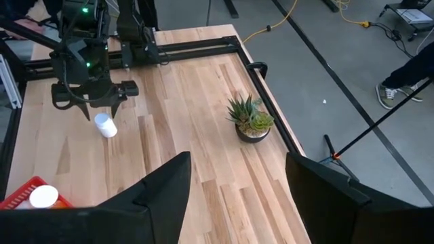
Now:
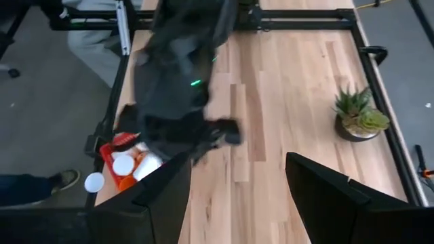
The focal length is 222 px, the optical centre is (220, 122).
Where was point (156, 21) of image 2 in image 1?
moved
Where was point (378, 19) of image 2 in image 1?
[272, 40]
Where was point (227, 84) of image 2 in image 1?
[135, 117]
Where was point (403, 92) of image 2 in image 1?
[305, 95]
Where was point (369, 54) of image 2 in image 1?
[255, 69]
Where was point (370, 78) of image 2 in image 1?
[259, 88]
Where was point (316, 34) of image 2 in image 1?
[209, 60]
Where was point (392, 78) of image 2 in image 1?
[293, 85]
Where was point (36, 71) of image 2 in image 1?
out of view
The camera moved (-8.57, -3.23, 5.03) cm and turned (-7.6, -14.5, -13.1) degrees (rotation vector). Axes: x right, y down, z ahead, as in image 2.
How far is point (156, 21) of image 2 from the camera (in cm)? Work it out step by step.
Same point in image 1: it moved, so can't triangulate
Depth by eye ≈ 24.3 cm
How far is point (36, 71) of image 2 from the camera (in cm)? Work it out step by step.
Same point in image 1: out of view, so can't triangulate
Depth by eye ≈ 169.4 cm
